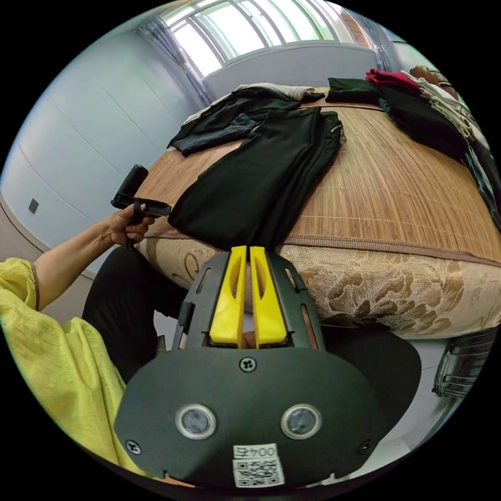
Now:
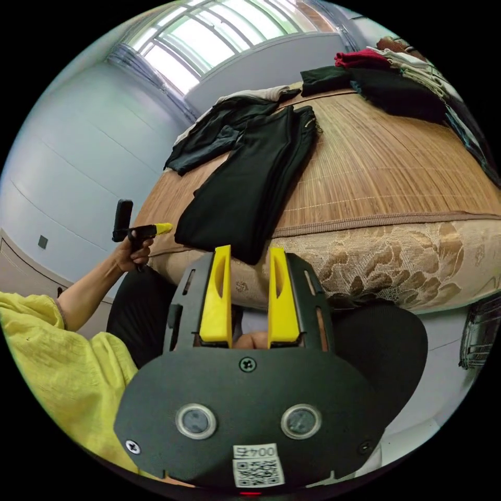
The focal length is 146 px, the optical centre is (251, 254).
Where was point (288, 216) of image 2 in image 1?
[304, 223]
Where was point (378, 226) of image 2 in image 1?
[395, 253]
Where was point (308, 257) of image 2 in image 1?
[321, 272]
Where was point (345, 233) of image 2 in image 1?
[364, 254]
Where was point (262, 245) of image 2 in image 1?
[272, 249]
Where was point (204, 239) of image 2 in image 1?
[202, 228]
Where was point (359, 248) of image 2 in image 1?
[375, 273]
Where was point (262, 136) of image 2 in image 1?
[283, 130]
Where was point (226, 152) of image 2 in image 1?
[239, 139]
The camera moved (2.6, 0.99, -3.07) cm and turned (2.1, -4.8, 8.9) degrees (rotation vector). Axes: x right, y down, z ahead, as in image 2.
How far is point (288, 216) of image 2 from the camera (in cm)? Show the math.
Same point in image 1: (304, 223)
Lens distortion: small
Corrected for the turn = (304, 223) rotated by (-2.1, 4.8, -8.9) degrees = (313, 219)
Shift in x = 313 - 288 = 25 px
Pixels from centre = 313 - 251 = 62 px
Depth = (focal length * move right - pixels from centre * move ahead) / shift = (146 * 2.6 - 62 * (-3.07)) / 25 = (379.6 - (-190.34)) / 25 = 569.94 / 25 = 22.8 cm
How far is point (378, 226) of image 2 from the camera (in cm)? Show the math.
Same point in image 1: (395, 253)
Lens distortion: too large to triangulate
Estimated depth ~ 14.5 cm
